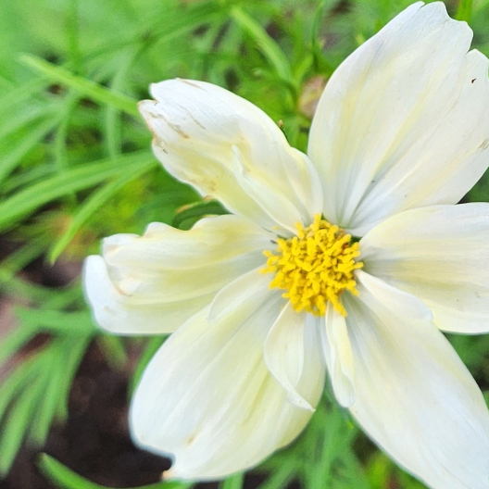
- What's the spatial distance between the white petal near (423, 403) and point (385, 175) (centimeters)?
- 3 cm
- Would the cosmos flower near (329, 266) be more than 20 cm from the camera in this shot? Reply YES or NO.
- NO
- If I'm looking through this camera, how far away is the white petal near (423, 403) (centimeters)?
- 11 cm
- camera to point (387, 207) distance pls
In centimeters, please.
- 11 cm
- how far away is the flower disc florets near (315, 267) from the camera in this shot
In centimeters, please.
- 11 cm
